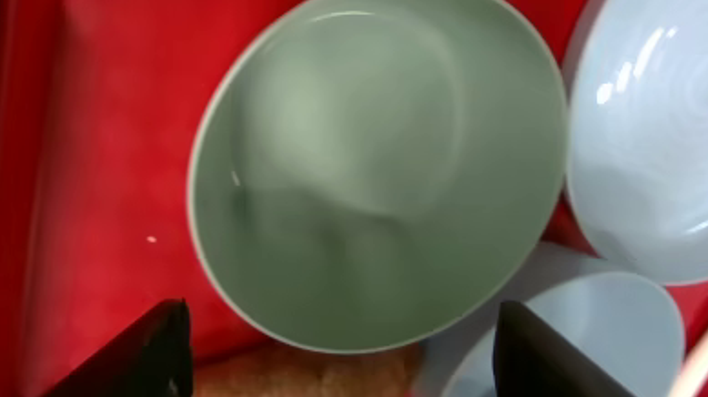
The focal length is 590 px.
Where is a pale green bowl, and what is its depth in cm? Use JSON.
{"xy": [375, 173], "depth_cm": 22.2}
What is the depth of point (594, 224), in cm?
25.8
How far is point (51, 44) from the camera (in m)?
0.173
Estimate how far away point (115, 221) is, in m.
0.197
